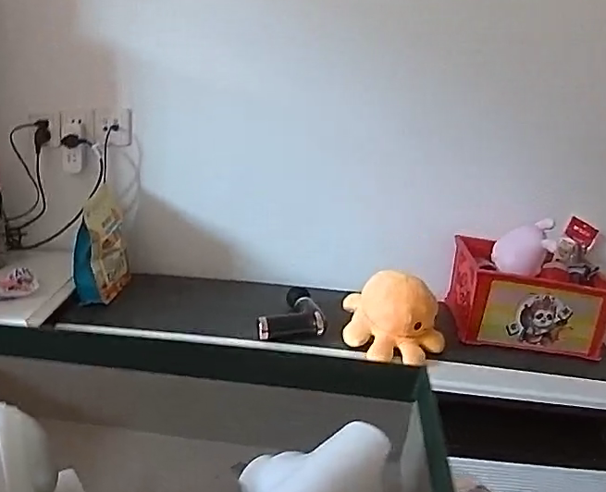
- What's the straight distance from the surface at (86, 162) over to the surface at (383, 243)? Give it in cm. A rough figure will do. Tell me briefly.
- Roughly 69 cm in a straight line.
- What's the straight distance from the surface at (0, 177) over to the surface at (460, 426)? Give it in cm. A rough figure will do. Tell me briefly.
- Roughly 116 cm in a straight line.
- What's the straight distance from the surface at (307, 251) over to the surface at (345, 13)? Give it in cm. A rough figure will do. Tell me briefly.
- Roughly 54 cm in a straight line.
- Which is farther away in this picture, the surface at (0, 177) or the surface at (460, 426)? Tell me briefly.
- Farther: the surface at (0, 177)
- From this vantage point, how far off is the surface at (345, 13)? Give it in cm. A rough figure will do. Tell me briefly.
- Approximately 114 cm.
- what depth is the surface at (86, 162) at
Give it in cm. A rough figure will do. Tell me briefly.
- Around 123 cm.
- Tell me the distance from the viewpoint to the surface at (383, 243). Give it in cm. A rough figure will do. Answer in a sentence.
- I'd estimate 128 cm.
